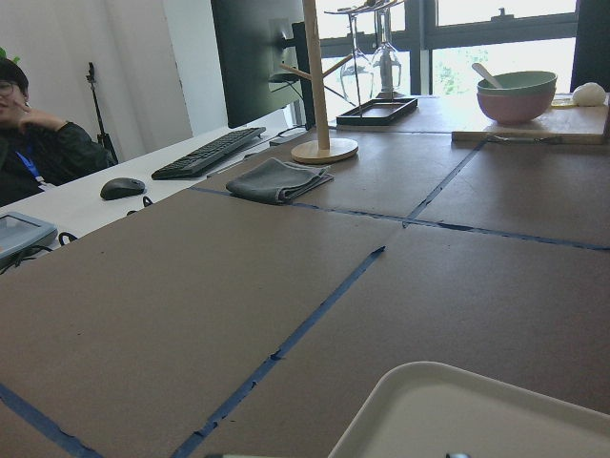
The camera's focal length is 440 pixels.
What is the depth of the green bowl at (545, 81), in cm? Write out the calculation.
Physical span ≈ 13.3 cm
Edge pixels: (478, 83), (555, 83)
Span in the image = 555 - 478 = 77 px
Depth = focal length · physical span / span in the image = 440 · 13.3 / 77 = 76.0 cm
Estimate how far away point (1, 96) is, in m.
1.405
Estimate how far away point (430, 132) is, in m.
0.881
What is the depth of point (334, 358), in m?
0.331
